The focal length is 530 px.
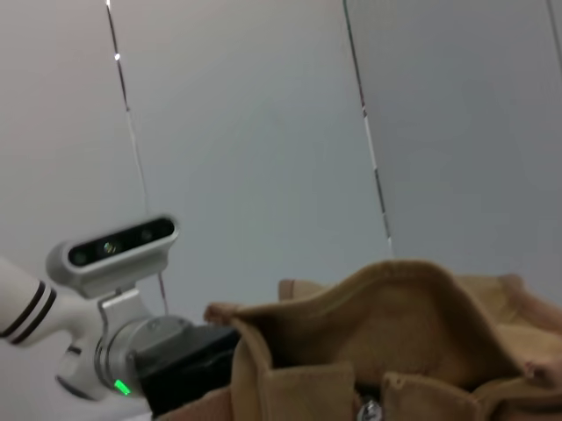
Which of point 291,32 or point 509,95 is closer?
point 509,95

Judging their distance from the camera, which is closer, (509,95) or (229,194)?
(509,95)

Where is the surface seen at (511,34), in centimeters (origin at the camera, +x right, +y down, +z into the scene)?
(27.2, -21.5, 65.2)

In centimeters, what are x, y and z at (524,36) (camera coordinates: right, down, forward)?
(28.1, -20.7, 63.4)

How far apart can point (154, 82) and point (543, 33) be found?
556 mm

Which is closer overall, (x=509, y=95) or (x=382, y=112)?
(x=509, y=95)

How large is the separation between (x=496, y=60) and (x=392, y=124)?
242 mm

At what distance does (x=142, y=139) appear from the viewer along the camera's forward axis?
84.0cm

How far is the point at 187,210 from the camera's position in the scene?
2.812ft

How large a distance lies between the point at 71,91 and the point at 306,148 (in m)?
0.386

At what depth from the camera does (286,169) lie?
0.917 metres

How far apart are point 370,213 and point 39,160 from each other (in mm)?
550

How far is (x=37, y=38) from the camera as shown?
79.5 centimetres

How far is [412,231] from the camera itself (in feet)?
2.964

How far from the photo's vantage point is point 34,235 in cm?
78.2

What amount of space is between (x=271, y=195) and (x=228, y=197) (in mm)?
75

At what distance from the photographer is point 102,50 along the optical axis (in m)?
0.826

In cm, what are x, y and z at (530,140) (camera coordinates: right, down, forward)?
(29.6, -8.6, 65.1)

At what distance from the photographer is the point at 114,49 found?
0.832 meters

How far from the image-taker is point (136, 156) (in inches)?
32.89

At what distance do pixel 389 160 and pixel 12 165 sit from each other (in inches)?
23.41
